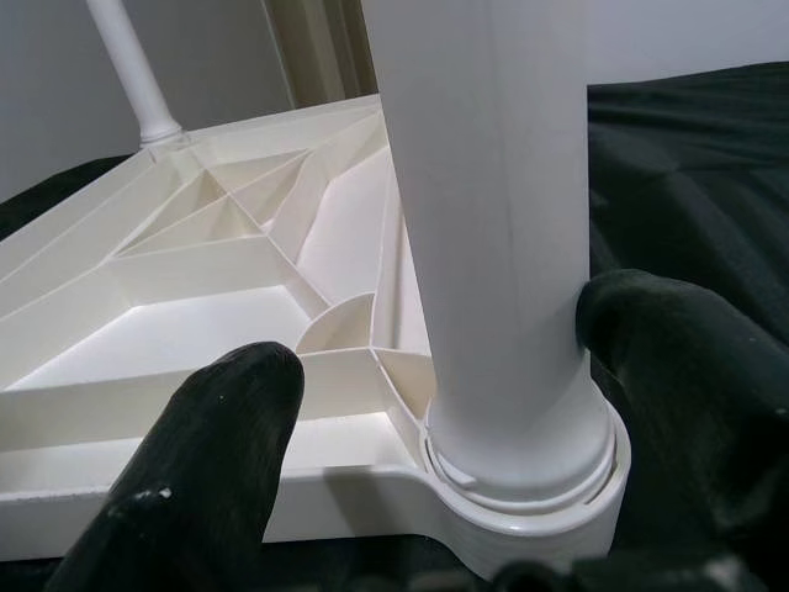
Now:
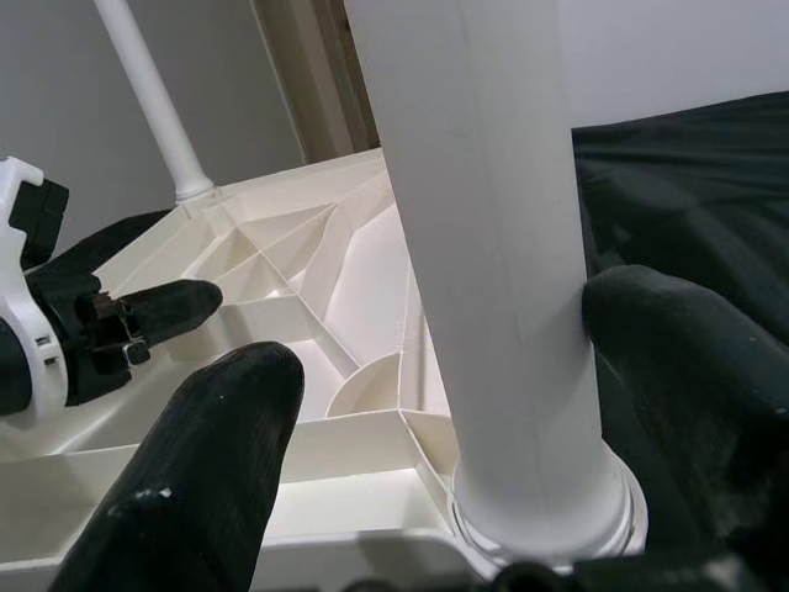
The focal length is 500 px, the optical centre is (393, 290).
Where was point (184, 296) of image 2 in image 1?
moved
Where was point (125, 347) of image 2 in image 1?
moved
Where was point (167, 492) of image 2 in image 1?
on the gripper
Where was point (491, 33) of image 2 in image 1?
out of view
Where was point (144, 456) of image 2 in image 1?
on the gripper
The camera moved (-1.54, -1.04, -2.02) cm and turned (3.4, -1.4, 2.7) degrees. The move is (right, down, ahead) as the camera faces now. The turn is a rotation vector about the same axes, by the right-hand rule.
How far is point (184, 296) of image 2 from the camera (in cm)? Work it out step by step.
Match in image 1: it moved, so can't triangulate
Depth by eye ≈ 28.0 cm
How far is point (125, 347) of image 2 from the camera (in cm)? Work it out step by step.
Match in image 1: it moved, so can't triangulate
Depth by eye ≈ 23.7 cm
